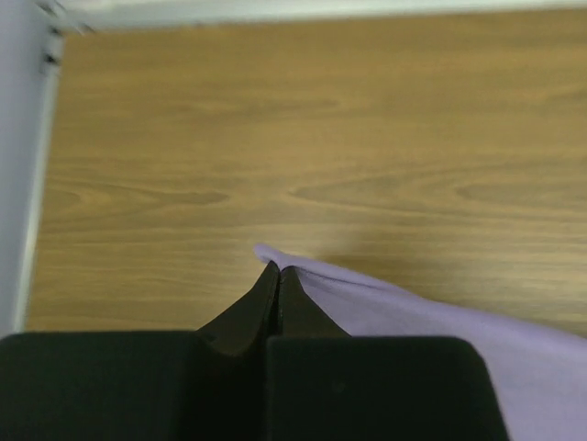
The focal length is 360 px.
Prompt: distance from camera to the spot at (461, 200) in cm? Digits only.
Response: 25.7

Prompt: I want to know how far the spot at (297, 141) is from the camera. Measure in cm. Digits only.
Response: 28.3

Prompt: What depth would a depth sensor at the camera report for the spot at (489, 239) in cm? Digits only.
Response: 25.1

